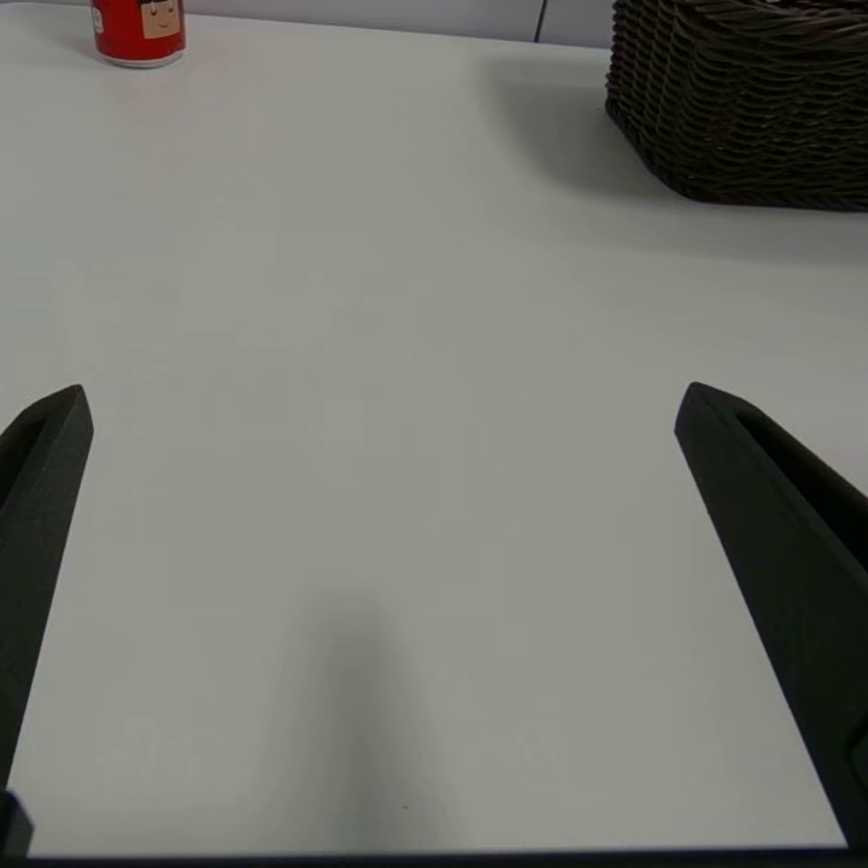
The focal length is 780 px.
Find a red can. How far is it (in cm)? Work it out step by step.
Location: (139, 40)
Edge pixels: (95, 33), (183, 33)
Apparent span = 183 - 95 = 88 px
Actual span: about 5.2 cm
Depth = focal length * actual span / apparent span = 780 * 5.2 / 88 = 46.1 cm
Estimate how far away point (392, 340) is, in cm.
29.5
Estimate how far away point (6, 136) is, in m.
0.401
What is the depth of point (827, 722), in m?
0.085
